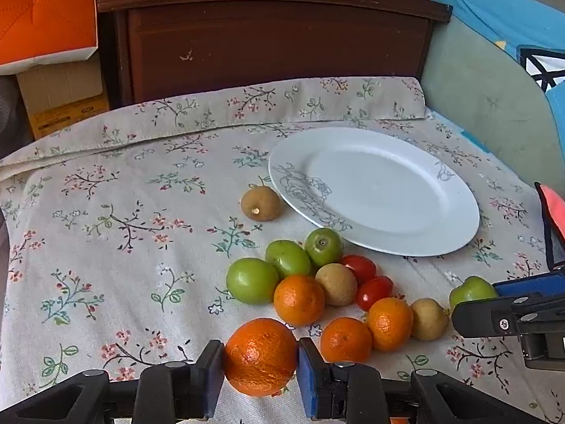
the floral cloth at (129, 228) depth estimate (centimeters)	28.9
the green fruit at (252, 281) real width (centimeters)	3.1
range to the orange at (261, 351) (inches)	5.4
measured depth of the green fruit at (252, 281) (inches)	9.2
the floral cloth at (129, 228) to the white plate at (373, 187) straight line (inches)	8.8
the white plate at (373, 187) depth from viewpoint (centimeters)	34.4
